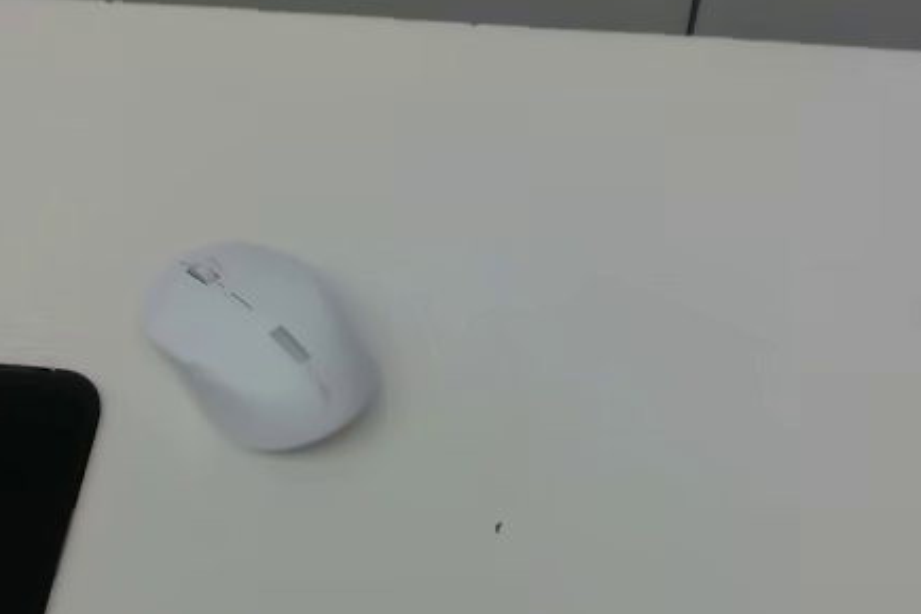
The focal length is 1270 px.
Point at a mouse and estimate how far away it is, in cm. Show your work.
Position in the image: (263, 348)
Opposite edges: (192, 393), (327, 294)
Apparent span = √((327 - 192)² + (393 - 294)²) = 167 px
Physical span ≈ 5.9 cm
Distance from the camera = focal length × physical span / apparent span = 1270 × 5.9 / 167 = 44.9 cm
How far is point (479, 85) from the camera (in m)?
0.548
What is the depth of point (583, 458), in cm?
44.5
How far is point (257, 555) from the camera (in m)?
0.429
